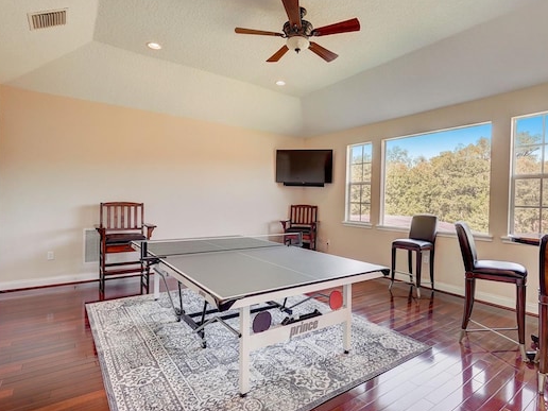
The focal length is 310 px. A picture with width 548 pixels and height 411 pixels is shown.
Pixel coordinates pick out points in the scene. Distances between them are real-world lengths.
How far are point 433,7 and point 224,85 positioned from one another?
9.54ft

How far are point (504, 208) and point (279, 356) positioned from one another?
3085mm

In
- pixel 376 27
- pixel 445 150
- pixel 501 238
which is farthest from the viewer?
pixel 445 150

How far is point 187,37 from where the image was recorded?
10.9 ft

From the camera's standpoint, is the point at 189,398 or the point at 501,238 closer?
the point at 189,398

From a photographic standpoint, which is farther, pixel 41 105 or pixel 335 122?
pixel 335 122

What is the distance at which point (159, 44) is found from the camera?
3.50 meters

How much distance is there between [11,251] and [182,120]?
2.81 m

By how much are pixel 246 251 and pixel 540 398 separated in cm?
233

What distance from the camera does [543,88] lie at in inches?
125

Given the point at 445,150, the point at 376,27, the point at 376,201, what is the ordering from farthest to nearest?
the point at 376,201
the point at 445,150
the point at 376,27

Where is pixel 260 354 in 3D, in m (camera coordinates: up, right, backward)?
(-1.15, -0.09, -2.46)

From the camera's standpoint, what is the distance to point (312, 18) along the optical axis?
2840 millimetres

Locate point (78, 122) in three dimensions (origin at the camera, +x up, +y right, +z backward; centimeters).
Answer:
(113, -265, -444)

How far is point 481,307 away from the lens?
11.4ft

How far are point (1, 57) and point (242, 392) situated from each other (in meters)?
3.85

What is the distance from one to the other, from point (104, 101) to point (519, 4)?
16.1 ft

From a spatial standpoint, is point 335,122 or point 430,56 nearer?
point 430,56

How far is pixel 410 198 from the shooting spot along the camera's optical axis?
467cm

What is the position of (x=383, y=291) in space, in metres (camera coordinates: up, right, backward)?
(-1.14, 1.48, -4.12)

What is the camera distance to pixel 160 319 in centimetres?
315

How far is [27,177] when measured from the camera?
13.7ft

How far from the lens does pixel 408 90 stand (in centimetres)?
400
